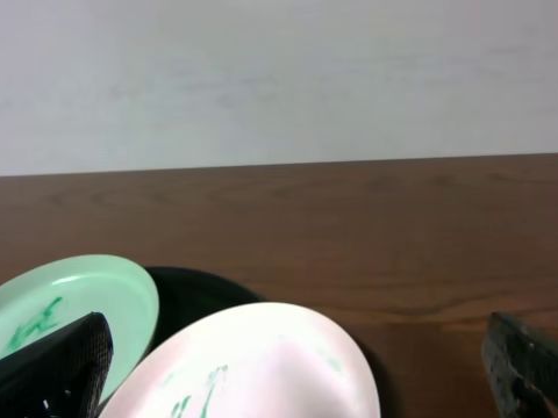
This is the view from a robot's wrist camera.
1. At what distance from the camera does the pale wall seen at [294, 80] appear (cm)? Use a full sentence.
The camera's distance to the pale wall seen at [294, 80] comes out to 58.3 centimetres.
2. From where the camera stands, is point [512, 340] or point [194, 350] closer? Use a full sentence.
Measured from the camera, the closer of point [512, 340] and point [194, 350] is point [512, 340].
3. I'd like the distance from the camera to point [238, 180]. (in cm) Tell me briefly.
The distance from the camera to point [238, 180] is 66.8 centimetres.
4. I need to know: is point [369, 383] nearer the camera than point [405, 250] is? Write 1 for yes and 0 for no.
1
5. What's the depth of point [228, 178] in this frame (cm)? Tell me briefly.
Point [228, 178] appears at a camera distance of 68.6 centimetres.
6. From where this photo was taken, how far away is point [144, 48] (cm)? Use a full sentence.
Seen from the camera, point [144, 48] lies at a depth of 61.0 centimetres.
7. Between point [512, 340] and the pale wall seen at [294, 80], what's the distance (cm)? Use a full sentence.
The real-world distance between point [512, 340] and the pale wall seen at [294, 80] is approximately 55.1 centimetres.
